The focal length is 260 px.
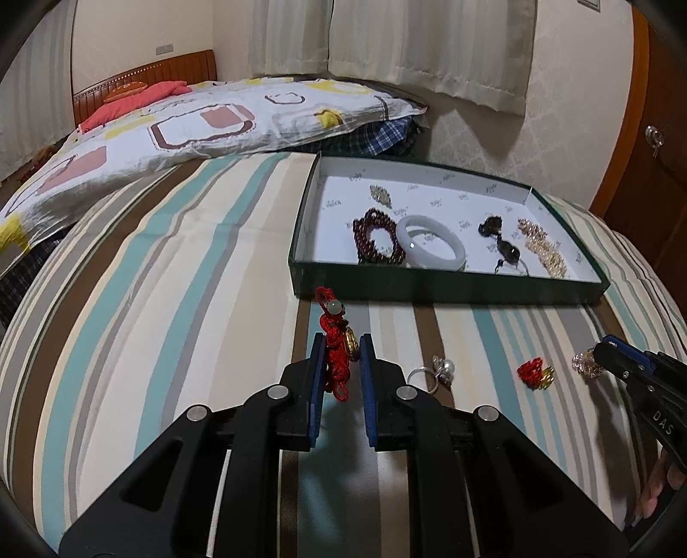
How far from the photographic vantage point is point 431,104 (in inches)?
32.30

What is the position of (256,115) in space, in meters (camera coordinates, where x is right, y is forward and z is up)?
(-0.223, 0.565, 0.417)

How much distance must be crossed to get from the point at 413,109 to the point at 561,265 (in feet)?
2.75

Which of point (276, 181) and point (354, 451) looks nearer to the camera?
point (354, 451)

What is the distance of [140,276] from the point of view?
0.612 ft

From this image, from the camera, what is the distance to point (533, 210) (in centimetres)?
32.0

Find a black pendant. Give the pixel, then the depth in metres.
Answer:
(502,245), 0.238 metres

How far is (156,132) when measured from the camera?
43.5 centimetres

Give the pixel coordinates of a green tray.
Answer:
[429, 285]

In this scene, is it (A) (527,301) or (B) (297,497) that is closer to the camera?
(B) (297,497)

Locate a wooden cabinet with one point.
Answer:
(657, 142)

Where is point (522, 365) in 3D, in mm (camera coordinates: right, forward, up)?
(127, 148, -62)

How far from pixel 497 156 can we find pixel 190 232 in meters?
0.96

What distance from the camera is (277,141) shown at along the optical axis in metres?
0.56

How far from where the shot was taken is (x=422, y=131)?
0.92 metres

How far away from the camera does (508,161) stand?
73.8cm

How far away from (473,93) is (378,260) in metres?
0.83

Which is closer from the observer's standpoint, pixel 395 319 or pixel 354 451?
pixel 354 451

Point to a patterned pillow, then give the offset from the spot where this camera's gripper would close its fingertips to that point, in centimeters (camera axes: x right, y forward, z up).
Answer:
(193, 124), offset (-35.4, 34.7, 39.5)

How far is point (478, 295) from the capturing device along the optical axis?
18.3 centimetres

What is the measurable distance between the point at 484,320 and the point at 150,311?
0.26 m

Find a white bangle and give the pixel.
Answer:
(429,242)

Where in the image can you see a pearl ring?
(438, 368)
